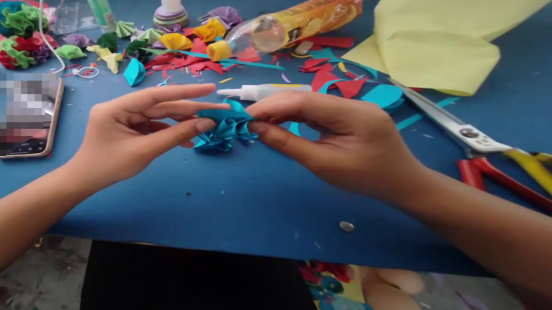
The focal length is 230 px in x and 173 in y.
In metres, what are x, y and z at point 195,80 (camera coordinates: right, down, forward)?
(-0.093, -0.130, 0.292)

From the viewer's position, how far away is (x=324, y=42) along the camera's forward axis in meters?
0.37

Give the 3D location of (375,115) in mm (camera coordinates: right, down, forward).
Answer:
(49, -30, 165)

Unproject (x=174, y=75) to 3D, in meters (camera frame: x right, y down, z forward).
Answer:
(-0.122, -0.142, 0.286)

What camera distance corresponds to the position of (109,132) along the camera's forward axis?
4.74 inches

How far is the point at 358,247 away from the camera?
0.26 m

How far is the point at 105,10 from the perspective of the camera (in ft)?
0.78

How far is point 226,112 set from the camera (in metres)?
0.15

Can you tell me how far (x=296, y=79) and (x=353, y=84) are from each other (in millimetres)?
61

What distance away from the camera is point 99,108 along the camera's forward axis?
0.12 metres

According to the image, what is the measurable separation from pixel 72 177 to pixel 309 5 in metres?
0.38

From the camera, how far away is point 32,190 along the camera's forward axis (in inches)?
4.62

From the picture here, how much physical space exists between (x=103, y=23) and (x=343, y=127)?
385mm

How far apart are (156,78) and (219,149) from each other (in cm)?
16.2

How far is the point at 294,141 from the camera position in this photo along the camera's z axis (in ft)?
0.55

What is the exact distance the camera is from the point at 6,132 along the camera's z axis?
16.5cm

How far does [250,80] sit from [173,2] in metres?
0.21
